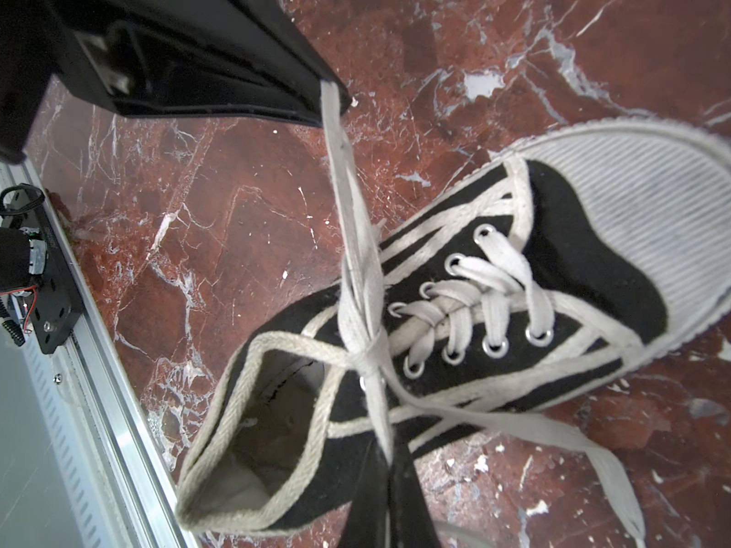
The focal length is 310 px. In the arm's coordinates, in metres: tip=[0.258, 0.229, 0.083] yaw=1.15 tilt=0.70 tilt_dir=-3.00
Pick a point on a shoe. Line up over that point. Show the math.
Shoe: at (601, 242)
Where the gripper would land: (439, 393)
Error right in the picture ≈ 0.068 m
Error up in the picture ≈ 0.062 m
Picture right, in the arm's axes = (cos(yaw), sin(yaw)) = (cos(1.15), sin(1.15)) = (0.408, 0.913)
Picture up, in the arm's axes = (-sin(yaw), cos(yaw)) = (-0.913, 0.408)
Move = error right × picture right + error up × picture up = 0.068 × (0.408, 0.913) + 0.062 × (-0.913, 0.408) = (-0.029, 0.087) m
New position = tip + move = (0.258, 0.229) + (-0.029, 0.087) = (0.229, 0.316) m
Distance to move = √((-0.029)² + 0.087²) = 0.092 m
Lined up before the move (within 0.02 m)? 0.092 ≥ 0.02, so no
